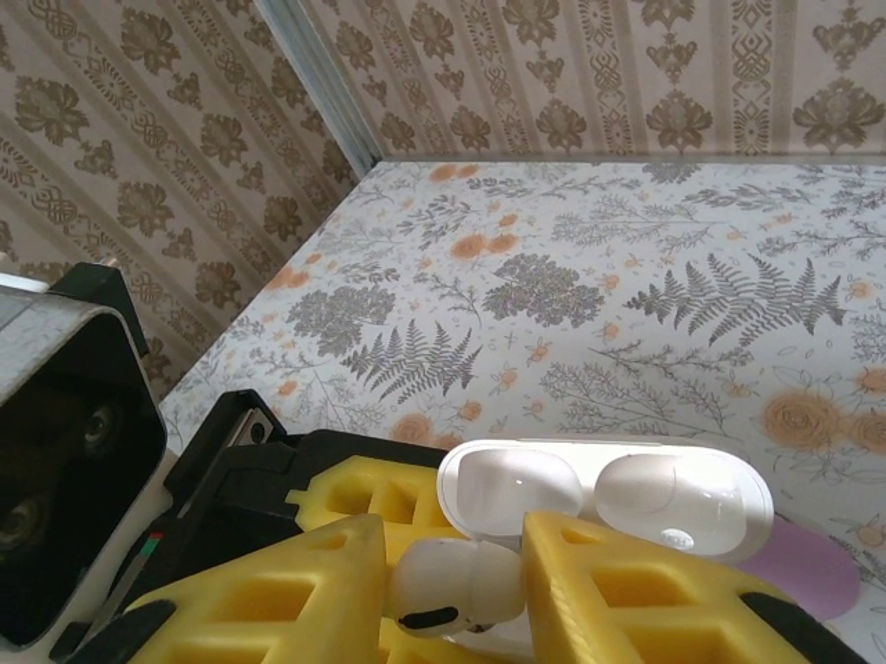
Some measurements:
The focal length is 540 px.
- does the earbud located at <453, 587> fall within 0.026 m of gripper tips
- Yes.
